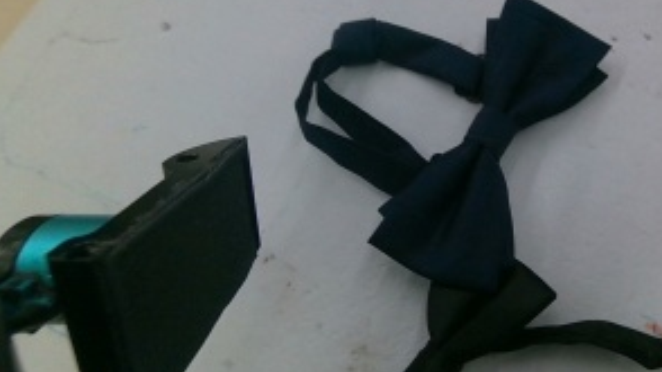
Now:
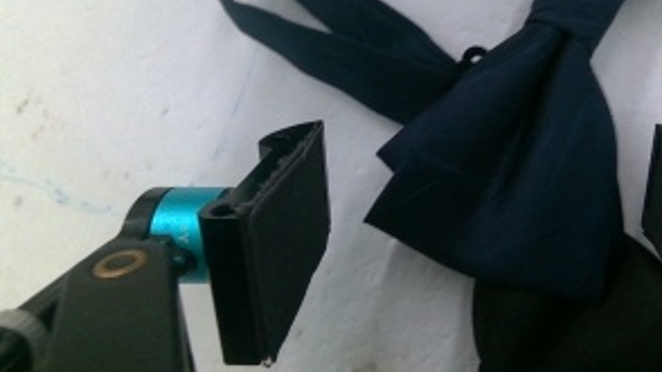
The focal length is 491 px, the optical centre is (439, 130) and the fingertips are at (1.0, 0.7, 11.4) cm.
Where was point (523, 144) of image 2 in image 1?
[457, 204]
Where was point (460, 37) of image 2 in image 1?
[431, 149]
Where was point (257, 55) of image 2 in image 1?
[314, 155]
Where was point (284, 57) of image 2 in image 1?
[329, 156]
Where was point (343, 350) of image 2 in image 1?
[346, 338]
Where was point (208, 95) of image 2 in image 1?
[281, 178]
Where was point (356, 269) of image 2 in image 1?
[360, 284]
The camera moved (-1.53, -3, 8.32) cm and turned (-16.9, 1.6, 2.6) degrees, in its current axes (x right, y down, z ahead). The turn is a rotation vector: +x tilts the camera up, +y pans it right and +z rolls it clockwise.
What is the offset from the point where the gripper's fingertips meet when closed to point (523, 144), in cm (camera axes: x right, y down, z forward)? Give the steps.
In image 1: (457, 204)
Lens distortion: small
Corrected for the turn = (457, 204) rotated by (16.9, -1.6, -2.6) degrees = (443, 58)
Disparity in y = 58 - 144 = -86 px
Pixels from centre = 58 - 130 = -72 px
Depth = (focal length * move down - pixels from centre * move ahead) / disparity = (491 * (-3) - (-72) * 8.32) / (-86) = (-1473 - (-599.04)) / (-86) = -873.96 / (-86) = 10.2 cm
Right of the camera = (x - centre x) * depth / focal length = (523 - 439) * 10.2 / 491 = 1.7 cm
Down from the camera = (y - centre y) * depth / focal length = (144 - 130) * 10.2 / 491 = 0.3 cm
Offset = (right, down, depth) - fingertips = (1.7, 0.3, 10.2) - (1.0, 0.7, 11.4) = (0.7, -0.4, -1.2) cm
Would closing now pinch that exact spot? yes
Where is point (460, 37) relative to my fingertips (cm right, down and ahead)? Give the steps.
In image 1: (431, 149)
Lens distortion: small
Corrected for the turn = (431, 149) rotated by (16.9, -1.6, -2.6) degrees = (414, 2)
Disparity in x = 414 - 460 = -46 px
Pixels from centre = 414 - 439 = -25 px
Depth = (focal length * move right - pixels from centre * move ahead) / disparity = (491 * (-1.53) - (-25) * 8.32) / (-46) = (-751.23 - (-208)) / (-46) = -543.23 / (-46) = 11.8 cm
Right of the camera = (x - centre x) * depth / focal length = (460 - 439) * 11.8 / 491 = 0.5 cm
Down from the camera = (y - centre y) * depth / focal length = (37 - 130) * 11.8 / 491 = -2.2 cm
Offset = (right, down, depth) - fingertips = (0.5, -2.2, 11.8) - (1.0, 0.7, 11.4) = (-0.5, -2.9, 0.4) cm
Would closing now pinch that exact spot? no
